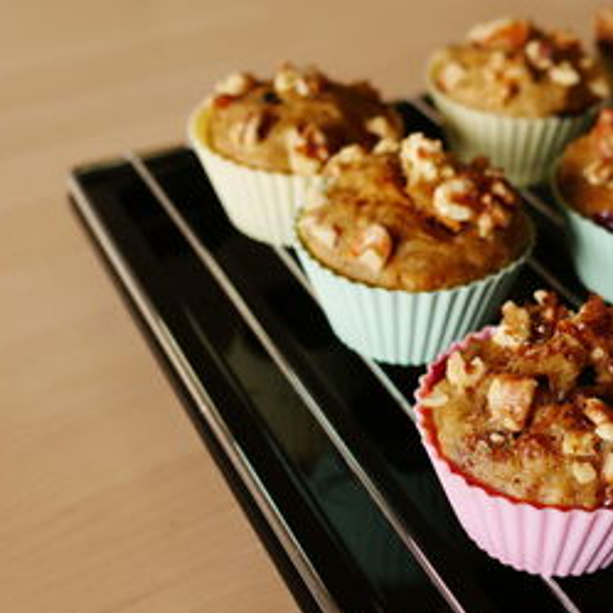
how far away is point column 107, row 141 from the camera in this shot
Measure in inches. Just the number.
20.6

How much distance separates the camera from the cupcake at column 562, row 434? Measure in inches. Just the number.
13.9

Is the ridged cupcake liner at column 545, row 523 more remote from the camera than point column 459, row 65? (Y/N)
N

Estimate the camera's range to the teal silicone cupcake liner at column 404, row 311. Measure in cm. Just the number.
41.3

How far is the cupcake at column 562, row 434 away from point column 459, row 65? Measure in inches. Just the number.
7.5

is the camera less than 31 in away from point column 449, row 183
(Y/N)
Y

